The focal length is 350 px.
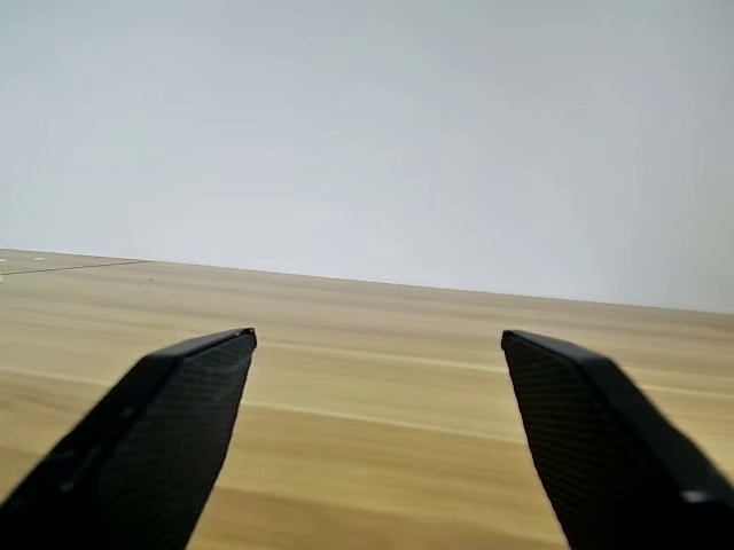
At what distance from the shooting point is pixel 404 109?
22.72 inches

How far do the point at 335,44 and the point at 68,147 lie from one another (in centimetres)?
54.4

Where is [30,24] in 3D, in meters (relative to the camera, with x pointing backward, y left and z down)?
(-0.610, 0.630, -0.504)

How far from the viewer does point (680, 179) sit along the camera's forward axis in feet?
1.82

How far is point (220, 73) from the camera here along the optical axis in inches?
23.85

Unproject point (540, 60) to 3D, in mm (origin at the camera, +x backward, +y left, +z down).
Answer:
(-535, -260, -366)

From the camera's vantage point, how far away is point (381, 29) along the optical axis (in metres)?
0.56

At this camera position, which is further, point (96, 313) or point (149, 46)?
point (149, 46)

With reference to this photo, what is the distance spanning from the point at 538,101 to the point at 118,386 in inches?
26.01

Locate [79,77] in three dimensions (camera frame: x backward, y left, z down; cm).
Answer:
(-62.7, 53.5, -40.4)

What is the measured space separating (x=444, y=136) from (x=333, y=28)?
25.4 cm

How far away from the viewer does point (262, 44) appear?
588 millimetres

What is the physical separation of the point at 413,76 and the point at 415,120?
0.223 ft

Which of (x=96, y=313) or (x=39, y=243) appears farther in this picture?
(x=39, y=243)

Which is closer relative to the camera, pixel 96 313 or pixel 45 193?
pixel 96 313

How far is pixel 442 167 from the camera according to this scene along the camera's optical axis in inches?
23.23

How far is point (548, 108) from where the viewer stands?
54.9 centimetres

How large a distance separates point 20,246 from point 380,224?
75.9cm

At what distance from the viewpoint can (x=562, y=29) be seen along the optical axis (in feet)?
1.71

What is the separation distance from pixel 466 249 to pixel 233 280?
16.50 inches

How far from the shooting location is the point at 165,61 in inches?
23.99
